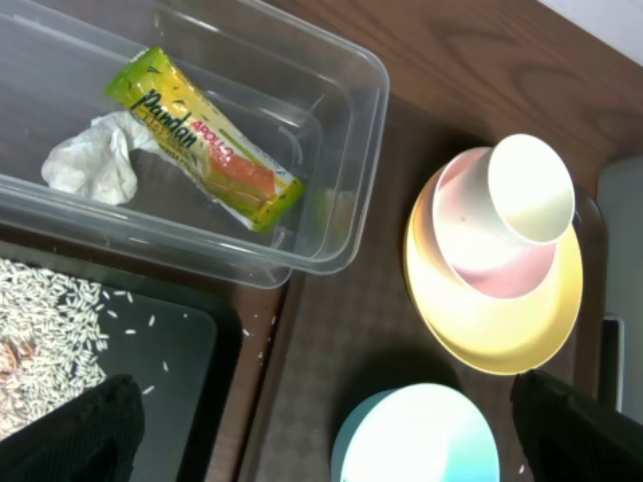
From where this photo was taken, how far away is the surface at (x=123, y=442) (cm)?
roughly 8.8 centimeters
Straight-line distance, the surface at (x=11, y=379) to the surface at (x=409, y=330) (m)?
roughly 0.267 meters
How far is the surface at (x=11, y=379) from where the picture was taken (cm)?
roughly 24.9 centimeters
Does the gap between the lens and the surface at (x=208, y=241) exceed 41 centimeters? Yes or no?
no
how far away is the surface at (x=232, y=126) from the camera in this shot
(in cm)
roughly 29.1 centimeters
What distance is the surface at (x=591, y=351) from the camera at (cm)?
roughly 39.8 centimeters
